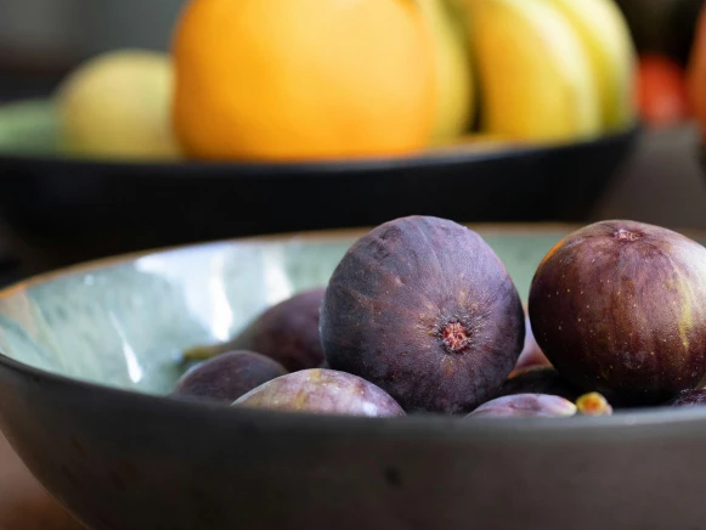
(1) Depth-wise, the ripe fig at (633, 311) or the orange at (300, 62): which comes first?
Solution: The ripe fig
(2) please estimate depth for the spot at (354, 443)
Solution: 28.6 centimetres
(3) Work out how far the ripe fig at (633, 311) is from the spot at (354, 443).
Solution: 8.0 centimetres
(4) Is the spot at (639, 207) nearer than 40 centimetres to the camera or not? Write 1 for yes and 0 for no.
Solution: 0
